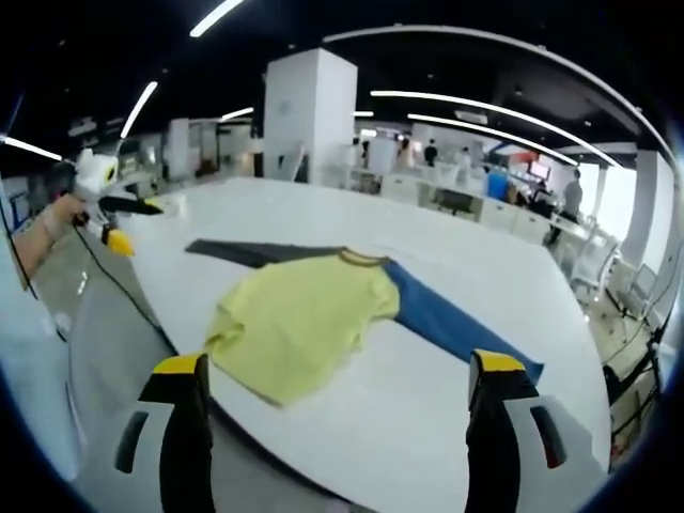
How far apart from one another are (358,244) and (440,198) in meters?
3.113

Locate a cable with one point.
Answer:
(118, 283)

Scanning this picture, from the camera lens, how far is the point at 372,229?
795 millimetres

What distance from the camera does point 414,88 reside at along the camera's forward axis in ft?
12.968

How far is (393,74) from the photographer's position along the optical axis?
3.424 metres

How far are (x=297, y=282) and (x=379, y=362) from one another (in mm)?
248

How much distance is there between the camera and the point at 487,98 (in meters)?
3.272

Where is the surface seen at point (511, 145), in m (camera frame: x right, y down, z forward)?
(6.278, -4.042, 5.685)

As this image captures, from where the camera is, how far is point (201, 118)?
16.652 ft

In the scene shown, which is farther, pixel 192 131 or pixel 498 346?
pixel 192 131

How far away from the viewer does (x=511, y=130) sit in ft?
15.364

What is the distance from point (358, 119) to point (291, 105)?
5170mm

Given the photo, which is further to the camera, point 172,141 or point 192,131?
point 192,131

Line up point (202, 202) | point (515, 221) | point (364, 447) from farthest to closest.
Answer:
1. point (515, 221)
2. point (202, 202)
3. point (364, 447)

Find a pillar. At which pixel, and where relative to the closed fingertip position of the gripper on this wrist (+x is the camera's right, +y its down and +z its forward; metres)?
(310, 112), offset (-0.387, -2.005, 2.472)

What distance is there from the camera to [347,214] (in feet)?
3.077

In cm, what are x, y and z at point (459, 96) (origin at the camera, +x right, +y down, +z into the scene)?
(279.1, -371.5, 370.8)

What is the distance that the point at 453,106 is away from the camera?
4.587 m

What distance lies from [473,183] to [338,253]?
224.5 centimetres
